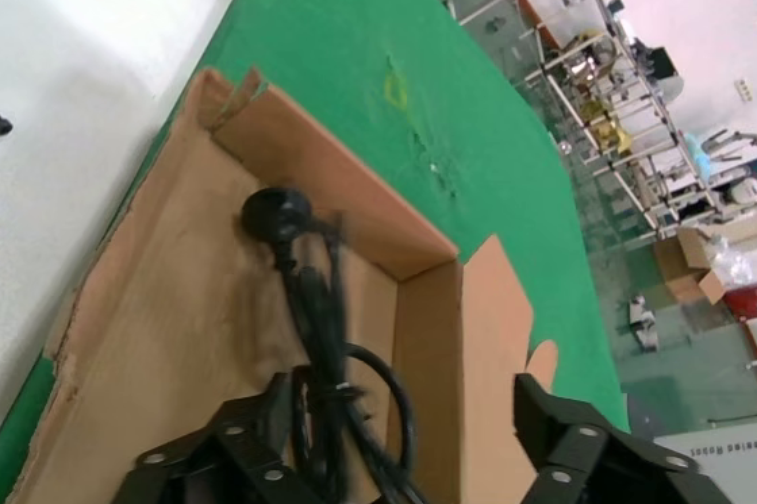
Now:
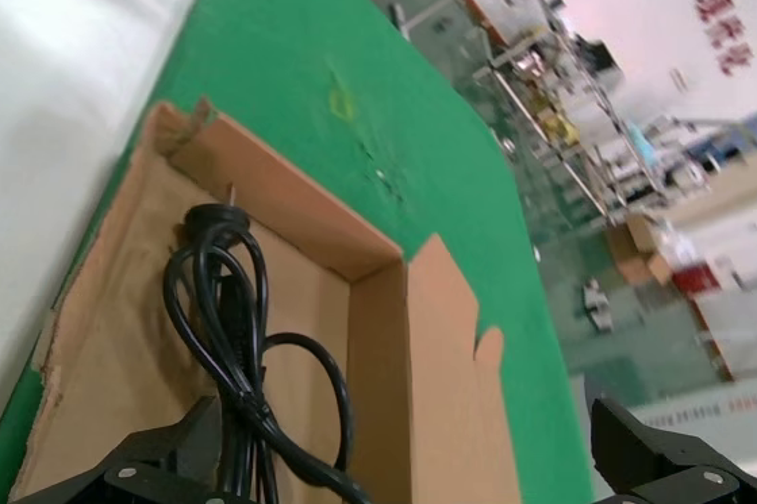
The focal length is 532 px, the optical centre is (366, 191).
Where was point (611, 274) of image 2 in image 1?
[659, 291]
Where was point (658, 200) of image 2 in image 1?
[714, 216]
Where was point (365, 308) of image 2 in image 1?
[414, 310]
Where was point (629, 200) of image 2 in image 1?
[682, 214]
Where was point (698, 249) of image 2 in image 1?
[754, 269]
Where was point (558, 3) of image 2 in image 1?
[618, 5]
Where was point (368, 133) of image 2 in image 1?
[422, 123]
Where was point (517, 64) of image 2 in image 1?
[570, 68]
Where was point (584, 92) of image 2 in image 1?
[640, 99]
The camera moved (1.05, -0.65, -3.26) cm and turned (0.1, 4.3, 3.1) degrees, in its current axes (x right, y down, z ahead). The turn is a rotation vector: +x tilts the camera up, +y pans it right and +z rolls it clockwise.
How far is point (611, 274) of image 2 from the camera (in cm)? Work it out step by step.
In image 1: (659, 291)
Lens distortion: small
Without the rotation = (659, 291) rotated by (-0.1, -4.3, -3.1) degrees = (614, 274)
Parallax in x = 614 − 611 = 3 px, too small to triangulate
Depth ≈ 458.7 cm
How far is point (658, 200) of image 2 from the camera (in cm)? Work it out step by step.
In image 1: (714, 216)
Lens distortion: small
Without the rotation = (714, 216) rotated by (-0.1, -4.3, -3.1) degrees = (660, 199)
Parallax in x = 660 − 658 = 2 px, too small to triangulate
Depth ≈ 530.9 cm
